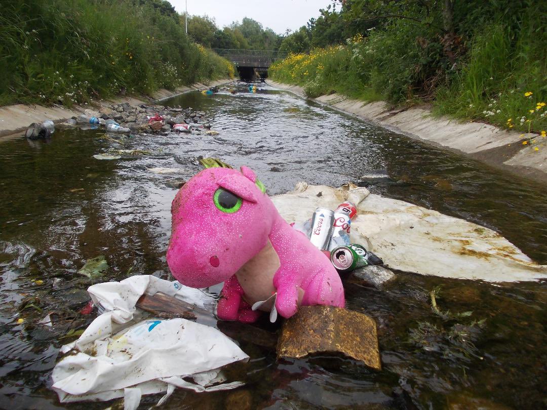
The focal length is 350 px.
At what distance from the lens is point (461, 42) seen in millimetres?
8805

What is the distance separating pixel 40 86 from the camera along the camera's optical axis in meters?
8.06

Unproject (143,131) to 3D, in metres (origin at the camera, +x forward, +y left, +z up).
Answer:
(8.00, 2.98, 1.67)

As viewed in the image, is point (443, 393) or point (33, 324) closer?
point (443, 393)

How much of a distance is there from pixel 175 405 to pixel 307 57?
32638 millimetres

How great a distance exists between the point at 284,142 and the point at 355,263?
5.40 meters

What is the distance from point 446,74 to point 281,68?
34354 millimetres

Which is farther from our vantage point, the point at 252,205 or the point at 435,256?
the point at 435,256

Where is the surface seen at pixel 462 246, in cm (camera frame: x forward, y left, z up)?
(280, -151, -33)

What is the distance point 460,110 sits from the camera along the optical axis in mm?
7320

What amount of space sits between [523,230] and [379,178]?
1862 millimetres

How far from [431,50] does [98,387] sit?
10728mm

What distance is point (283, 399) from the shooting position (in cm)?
140

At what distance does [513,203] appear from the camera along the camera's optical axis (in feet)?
12.1

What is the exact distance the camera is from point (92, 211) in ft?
11.0

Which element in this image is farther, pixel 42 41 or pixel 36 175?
pixel 42 41

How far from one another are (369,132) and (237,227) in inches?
318

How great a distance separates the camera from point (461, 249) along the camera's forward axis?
9.07ft

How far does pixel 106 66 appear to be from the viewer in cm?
1161

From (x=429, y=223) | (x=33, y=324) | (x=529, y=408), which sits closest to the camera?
(x=529, y=408)

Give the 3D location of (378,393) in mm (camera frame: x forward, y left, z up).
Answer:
(1429, -427, -768)

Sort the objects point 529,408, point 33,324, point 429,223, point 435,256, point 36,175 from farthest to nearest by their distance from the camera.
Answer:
1. point 36,175
2. point 429,223
3. point 435,256
4. point 33,324
5. point 529,408

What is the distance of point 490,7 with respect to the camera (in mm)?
7922
